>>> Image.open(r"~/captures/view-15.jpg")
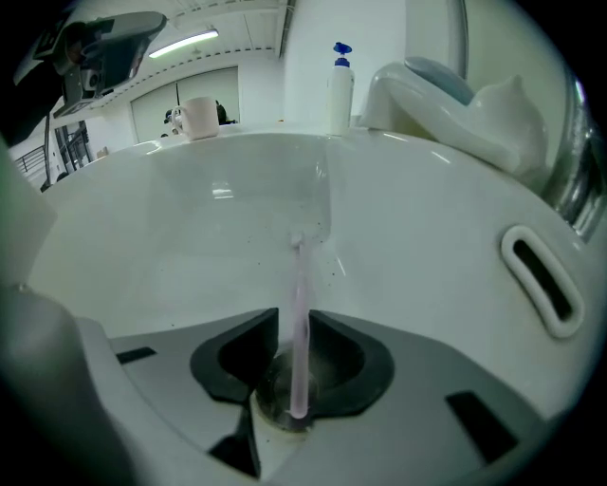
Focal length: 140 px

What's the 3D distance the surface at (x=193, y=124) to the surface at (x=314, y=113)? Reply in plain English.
The distance of the surface at (x=193, y=124) from the surface at (x=314, y=113) is about 0.75 metres.
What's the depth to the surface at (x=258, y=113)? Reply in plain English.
From where the picture was taken, the surface at (x=258, y=113) is about 2.77 metres away.
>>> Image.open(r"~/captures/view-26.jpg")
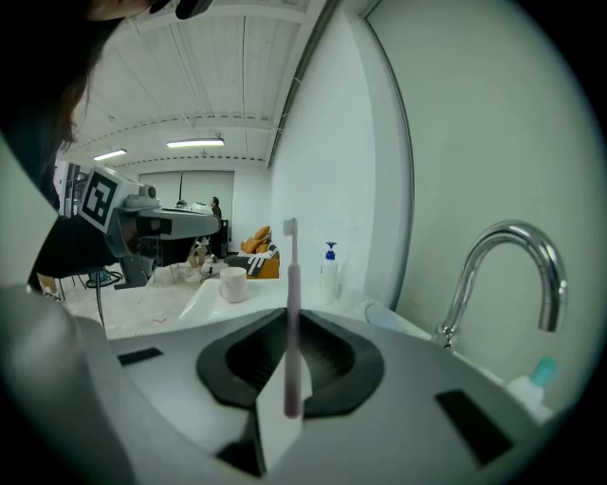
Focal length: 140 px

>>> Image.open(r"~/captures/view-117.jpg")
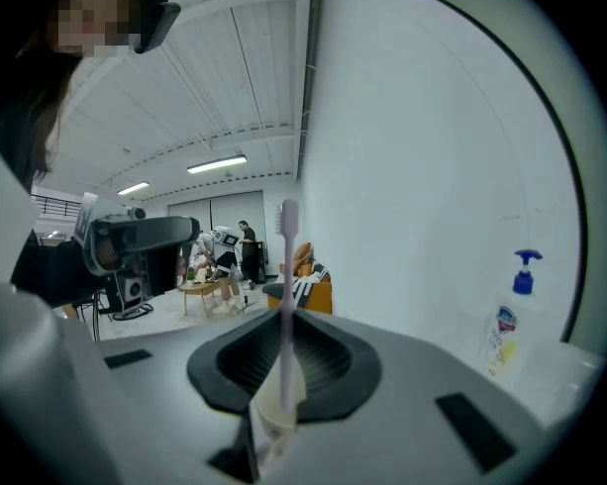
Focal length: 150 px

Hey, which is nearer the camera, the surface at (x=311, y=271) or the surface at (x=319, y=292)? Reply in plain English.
Of the surface at (x=311, y=271) and the surface at (x=319, y=292), the lower depth value goes to the surface at (x=319, y=292).
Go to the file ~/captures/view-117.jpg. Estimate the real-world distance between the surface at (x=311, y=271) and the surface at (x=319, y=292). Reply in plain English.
The Euclidean distance from the surface at (x=311, y=271) to the surface at (x=319, y=292) measures 0.80 metres.
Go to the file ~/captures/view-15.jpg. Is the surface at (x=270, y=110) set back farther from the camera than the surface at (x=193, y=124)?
Yes
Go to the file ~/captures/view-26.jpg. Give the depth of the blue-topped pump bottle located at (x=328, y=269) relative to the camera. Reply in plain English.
The blue-topped pump bottle located at (x=328, y=269) lies at roughly 0.43 metres from the camera.
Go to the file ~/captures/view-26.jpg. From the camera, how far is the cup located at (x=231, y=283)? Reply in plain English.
In camera coordinates, the cup located at (x=231, y=283) has a depth of 0.39 metres.
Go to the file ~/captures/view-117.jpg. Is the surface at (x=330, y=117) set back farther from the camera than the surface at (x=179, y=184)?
No
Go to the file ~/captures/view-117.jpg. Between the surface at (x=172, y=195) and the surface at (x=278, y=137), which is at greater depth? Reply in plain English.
Of the surface at (x=172, y=195) and the surface at (x=278, y=137), the camera is farther from the surface at (x=172, y=195).
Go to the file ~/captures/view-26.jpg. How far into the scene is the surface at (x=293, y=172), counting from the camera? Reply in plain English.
The depth of the surface at (x=293, y=172) is 1.38 metres.
